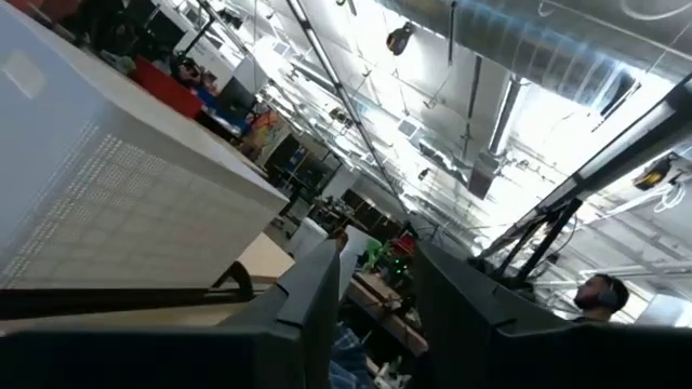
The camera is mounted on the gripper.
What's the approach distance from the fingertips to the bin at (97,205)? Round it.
22 cm
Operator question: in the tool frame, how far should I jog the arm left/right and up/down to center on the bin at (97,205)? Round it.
Left by 26 cm, down by 7 cm
